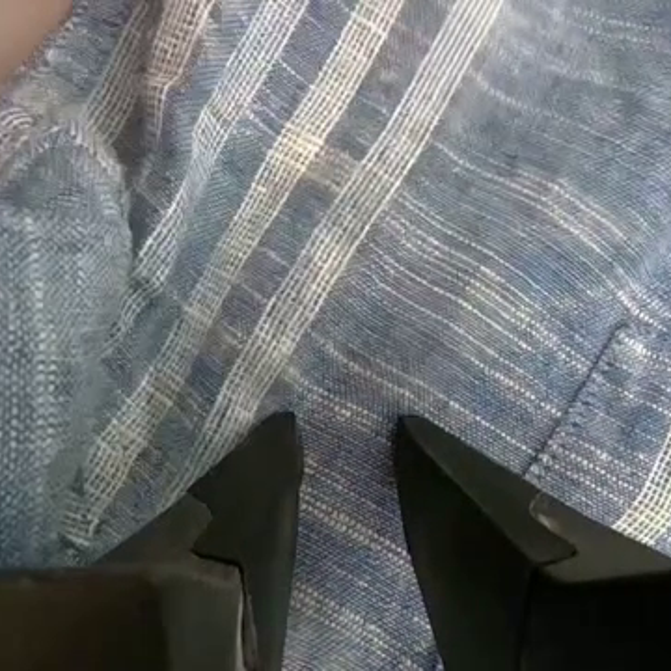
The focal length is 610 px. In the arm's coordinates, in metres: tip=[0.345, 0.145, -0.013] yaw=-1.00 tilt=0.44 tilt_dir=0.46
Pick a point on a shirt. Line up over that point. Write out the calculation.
Shirt: pixel (338, 355)
Spot straight below the gripper: (342, 447)
Gap right in the image ≈ -0.002 m
Gap up in the image ≈ 0.017 m
Image right, in the arm's axes = (cos(yaw), sin(yaw)) = (cos(-1.00), sin(-1.00)) = (0.540, -0.841)
Image up, in the arm's axes = (-sin(yaw), cos(yaw)) = (0.841, 0.540)
Move = gap right × image right + gap up × image up = -0.002 × (0.540, -0.841) + 0.017 × (0.841, 0.540) = (0.013, 0.011) m
New position = tip + move = (0.345, 0.145) + (0.013, 0.011) = (0.358, 0.156) m
Length of the move = √(0.013² + 0.011²) = 0.017 m
Lined up already (within 0.02 m)? 0.017 < 0.02, so yes
